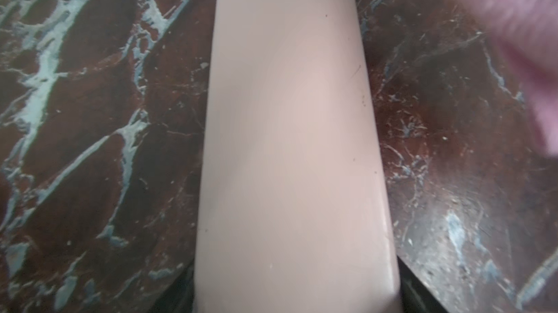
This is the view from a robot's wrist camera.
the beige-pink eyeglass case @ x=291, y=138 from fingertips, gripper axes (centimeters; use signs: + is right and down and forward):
[-0.2, -4.5, 1.5]
